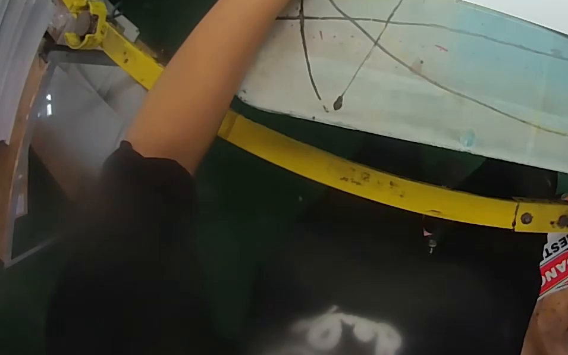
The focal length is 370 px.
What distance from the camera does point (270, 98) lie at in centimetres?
32.0

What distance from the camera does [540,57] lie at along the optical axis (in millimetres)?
255

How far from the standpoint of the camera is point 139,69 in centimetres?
51.3

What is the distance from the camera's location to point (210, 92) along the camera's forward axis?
27.0 centimetres

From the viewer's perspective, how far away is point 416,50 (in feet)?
0.926

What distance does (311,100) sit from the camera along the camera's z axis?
31.2 centimetres

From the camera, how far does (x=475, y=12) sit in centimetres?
26.3
